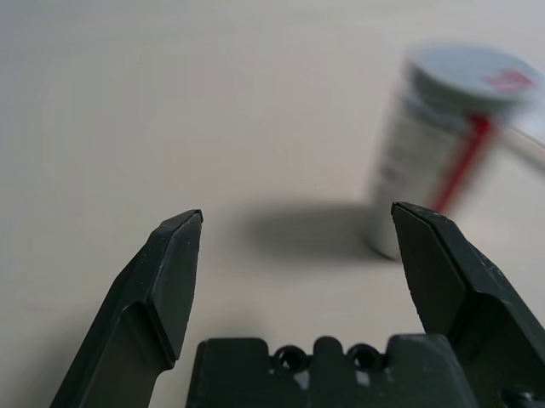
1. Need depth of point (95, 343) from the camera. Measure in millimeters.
67 mm
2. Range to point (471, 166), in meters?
0.156 m
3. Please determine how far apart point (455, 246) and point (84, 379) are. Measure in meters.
0.090 m
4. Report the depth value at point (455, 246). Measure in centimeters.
8.9 cm
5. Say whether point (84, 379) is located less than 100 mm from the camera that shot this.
yep
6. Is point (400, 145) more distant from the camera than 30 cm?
nope
